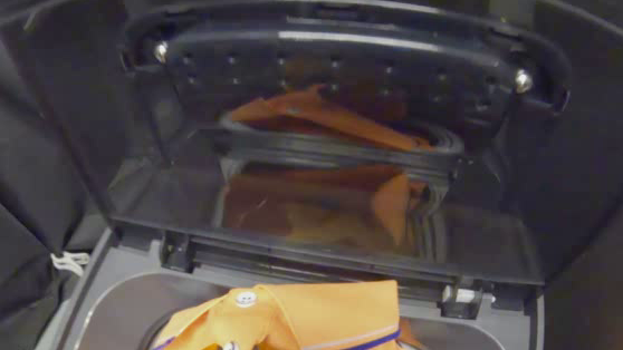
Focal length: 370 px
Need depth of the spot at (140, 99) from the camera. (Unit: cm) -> 17.5
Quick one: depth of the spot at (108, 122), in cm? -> 19.0
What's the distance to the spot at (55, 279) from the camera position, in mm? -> 835
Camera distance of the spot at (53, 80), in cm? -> 16.4
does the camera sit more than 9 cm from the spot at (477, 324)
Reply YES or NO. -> YES.
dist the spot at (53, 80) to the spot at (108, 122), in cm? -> 4.6
